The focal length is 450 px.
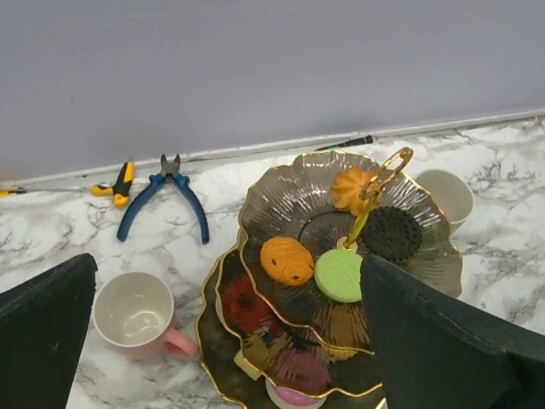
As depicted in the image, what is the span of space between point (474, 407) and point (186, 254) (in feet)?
1.77

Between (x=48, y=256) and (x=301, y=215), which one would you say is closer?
(x=301, y=215)

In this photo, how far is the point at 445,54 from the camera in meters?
0.65

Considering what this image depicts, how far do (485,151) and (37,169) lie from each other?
70.1 centimetres

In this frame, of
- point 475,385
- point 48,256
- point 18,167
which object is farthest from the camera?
point 18,167

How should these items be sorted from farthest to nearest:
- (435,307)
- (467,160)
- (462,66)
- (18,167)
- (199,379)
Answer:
(467,160) > (462,66) > (18,167) > (199,379) > (435,307)

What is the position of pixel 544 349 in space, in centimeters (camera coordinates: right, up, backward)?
(4.4, -2.3, -7.4)

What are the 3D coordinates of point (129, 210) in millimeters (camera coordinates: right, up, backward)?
(-196, -9, -603)

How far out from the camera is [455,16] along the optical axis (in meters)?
0.59

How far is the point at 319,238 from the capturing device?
368 mm

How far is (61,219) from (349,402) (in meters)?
0.44

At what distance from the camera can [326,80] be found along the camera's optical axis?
0.63 meters

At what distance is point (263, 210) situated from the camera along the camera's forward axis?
1.157 feet

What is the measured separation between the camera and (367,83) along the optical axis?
66.0cm

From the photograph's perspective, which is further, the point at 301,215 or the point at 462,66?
the point at 462,66

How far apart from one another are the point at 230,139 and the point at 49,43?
11.20 inches

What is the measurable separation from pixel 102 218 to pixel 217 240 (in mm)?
163

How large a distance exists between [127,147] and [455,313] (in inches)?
23.85

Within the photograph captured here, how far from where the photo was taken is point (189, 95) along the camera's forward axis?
1.931ft

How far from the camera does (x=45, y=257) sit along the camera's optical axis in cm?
56.9

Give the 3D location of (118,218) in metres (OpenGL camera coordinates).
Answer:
(-0.214, -0.020, -0.610)

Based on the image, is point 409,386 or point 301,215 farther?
point 301,215

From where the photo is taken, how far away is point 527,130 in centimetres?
79.1
